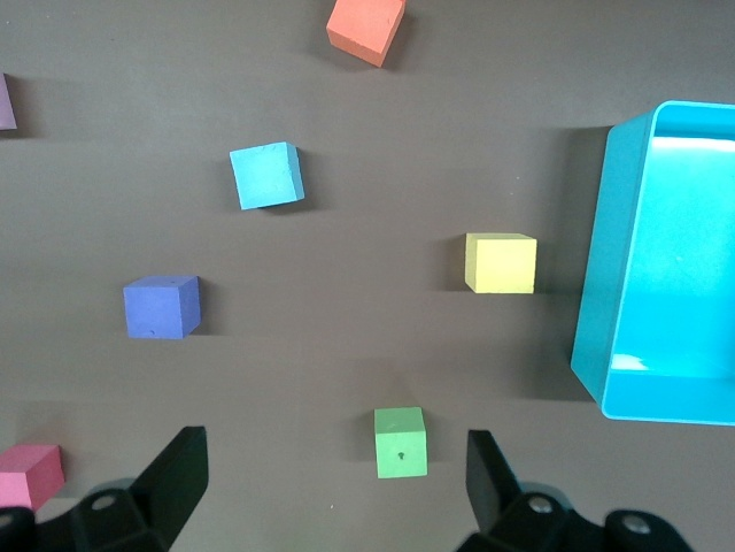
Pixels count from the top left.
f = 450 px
fingers to the orange foam cube at pixel (363, 25) forward along the tool axis: 31 centimetres
the orange foam cube at pixel (363, 25) in-plane fingertip correction: right by 1 centimetre, up by 27 centimetres
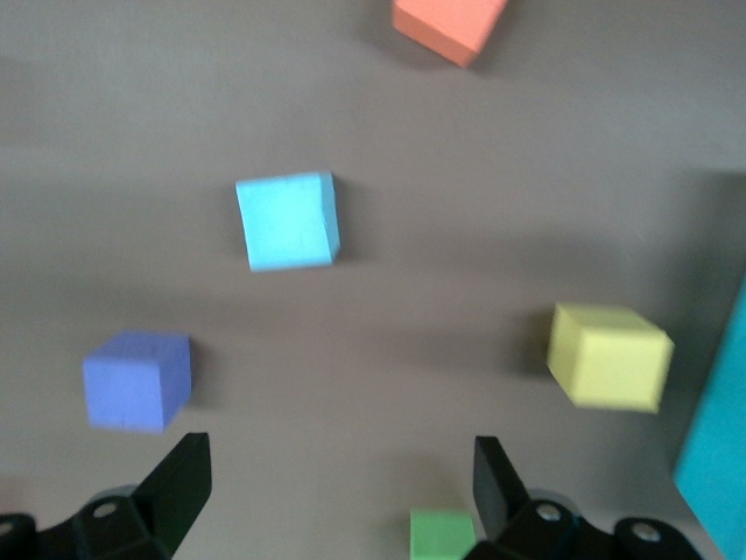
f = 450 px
fingers to the orange foam cube at pixel (455, 28) forward along the tool axis: 15 centimetres
the orange foam cube at pixel (455, 28) in-plane fingertip correction: right by 6 centimetres, up by 21 centimetres
